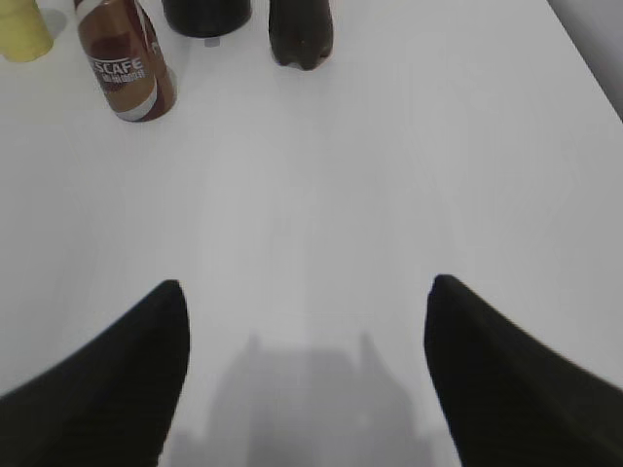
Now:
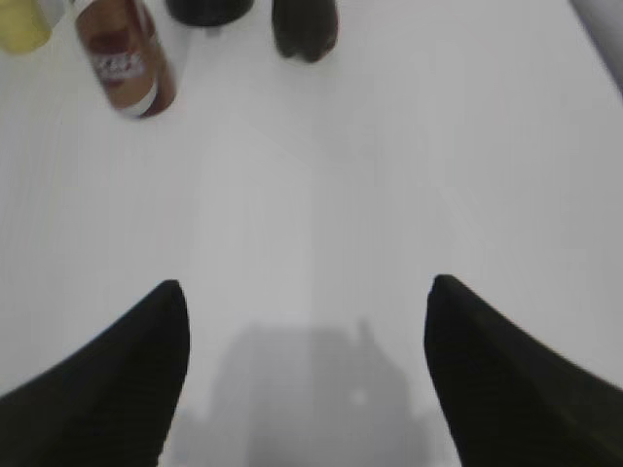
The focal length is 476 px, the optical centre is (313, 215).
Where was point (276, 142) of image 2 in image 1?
[274, 145]
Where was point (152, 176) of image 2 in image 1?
[151, 178]
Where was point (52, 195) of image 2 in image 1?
[52, 196]
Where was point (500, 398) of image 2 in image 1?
on the gripper
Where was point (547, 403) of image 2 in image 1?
on the gripper
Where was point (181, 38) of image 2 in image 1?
[181, 47]
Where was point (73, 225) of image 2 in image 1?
[72, 225]
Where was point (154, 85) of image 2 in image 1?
[154, 89]
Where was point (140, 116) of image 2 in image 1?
[140, 120]
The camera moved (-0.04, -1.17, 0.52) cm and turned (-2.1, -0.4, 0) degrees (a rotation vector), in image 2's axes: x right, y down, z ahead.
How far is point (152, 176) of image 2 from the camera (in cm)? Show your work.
In image 1: (151, 178)
Lens distortion: small
Corrected for the turn = (151, 178) rotated by (2.1, 0.4, 0) degrees = (154, 160)
Shift in y = 160 - 176 = -16 px
Pixels from centre = 160 - 215 = -55 px
Depth = (focal length * move down - pixels from centre * move ahead) / shift = (476 * (-1.17) - (-55) * 0.52) / (-16) = (-556.92 - (-28.6)) / (-16) = -528.32 / (-16) = 33.0 cm
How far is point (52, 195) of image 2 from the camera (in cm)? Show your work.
In image 1: (52, 196)
Lens distortion: small
Corrected for the turn = (52, 196) rotated by (2.1, 0.4, 0) degrees = (56, 179)
Shift in y = 179 - 195 = -16 px
Pixels from centre = 179 - 215 = -36 px
Depth = (focal length * move down - pixels from centre * move ahead) / shift = (476 * (-1.17) - (-36) * 0.52) / (-16) = (-556.92 - (-18.72)) / (-16) = -538.2 / (-16) = 33.6 cm
